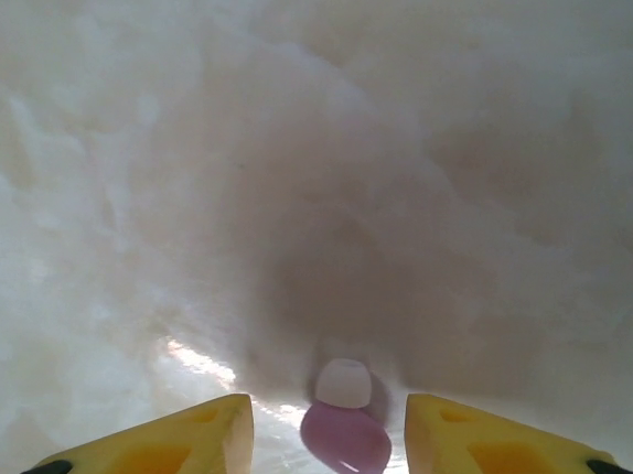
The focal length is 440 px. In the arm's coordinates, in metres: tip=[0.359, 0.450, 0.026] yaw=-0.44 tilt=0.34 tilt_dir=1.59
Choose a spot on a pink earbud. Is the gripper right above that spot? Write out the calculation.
Pink earbud: at (345, 435)
Going straight down, the gripper lands at: (332, 405)
Offset right in the picture ≈ 0.003 m
Offset up in the picture ≈ -0.005 m
Picture right, in the arm's axes = (cos(yaw), sin(yaw)) = (cos(-0.44), sin(-0.44)) = (0.905, -0.426)
Picture up, in the arm's axes = (-sin(yaw), cos(yaw)) = (0.426, 0.905)
Move = offset right × picture right + offset up × picture up = 0.003 × (0.905, -0.426) + (-0.005) × (0.426, 0.905) = (0.001, -0.006) m
Goal = tip + move = (0.359, 0.450) + (0.001, -0.006) = (0.360, 0.444) m
Distance to move = √(0.001² + (-0.006)²) = 0.006 m
Lined up (within 0.02 m)? 0.006 < 0.02, so yes
